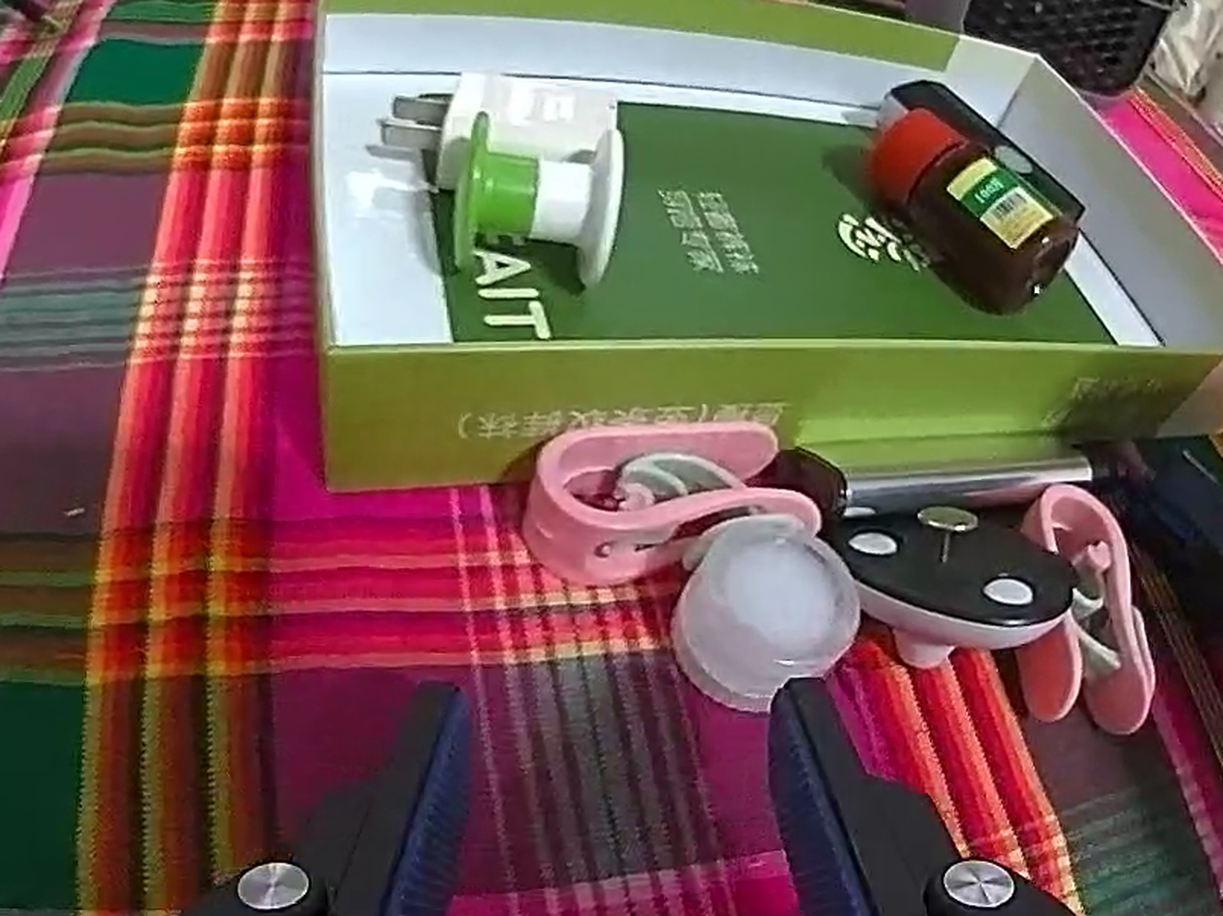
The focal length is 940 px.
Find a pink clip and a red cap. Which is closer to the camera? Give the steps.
Pink clip: pixel (579, 532), depth ≈ 14.5 cm
Red cap: pixel (916, 142), depth ≈ 23.0 cm
Comparison: 14.5 < 23.0
Closer to the camera: pink clip
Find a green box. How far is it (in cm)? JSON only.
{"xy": [755, 292], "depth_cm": 21.3}
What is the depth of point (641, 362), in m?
0.146
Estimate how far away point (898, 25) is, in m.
0.263
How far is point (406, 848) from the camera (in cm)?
8.4
